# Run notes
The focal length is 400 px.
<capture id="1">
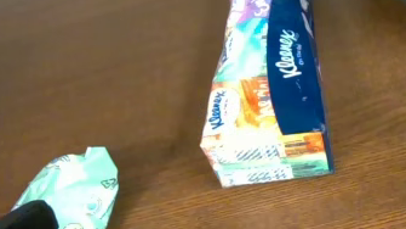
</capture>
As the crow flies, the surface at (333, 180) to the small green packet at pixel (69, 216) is 19.1 cm.
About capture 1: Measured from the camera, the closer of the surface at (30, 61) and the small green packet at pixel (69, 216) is the small green packet at pixel (69, 216).
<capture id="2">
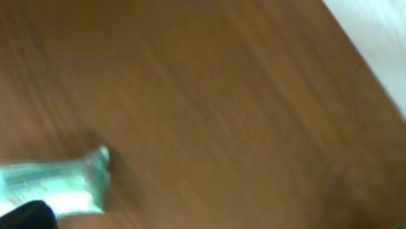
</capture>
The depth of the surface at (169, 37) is 53.6 cm.
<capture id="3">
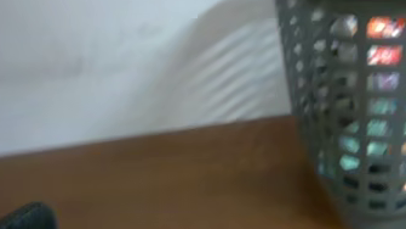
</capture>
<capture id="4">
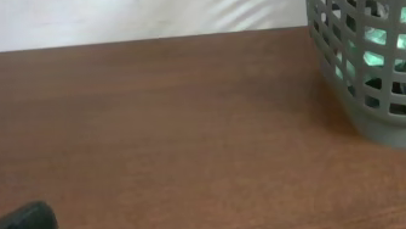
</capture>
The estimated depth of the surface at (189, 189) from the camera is 35.4 cm.
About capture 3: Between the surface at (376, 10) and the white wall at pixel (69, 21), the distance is 47.0 cm.
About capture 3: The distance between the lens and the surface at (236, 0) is 59.7 cm.
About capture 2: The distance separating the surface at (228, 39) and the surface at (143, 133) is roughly 17.1 cm.
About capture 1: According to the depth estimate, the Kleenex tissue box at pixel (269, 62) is 25.2 cm from the camera.
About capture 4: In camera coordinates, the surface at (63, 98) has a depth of 50.9 cm.
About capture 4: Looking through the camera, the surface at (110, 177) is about 38.0 cm away.
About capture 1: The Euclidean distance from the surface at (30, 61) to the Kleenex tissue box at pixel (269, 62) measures 31.7 cm.
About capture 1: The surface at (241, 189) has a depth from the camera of 26.9 cm.
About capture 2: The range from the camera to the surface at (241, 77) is 54.2 cm.
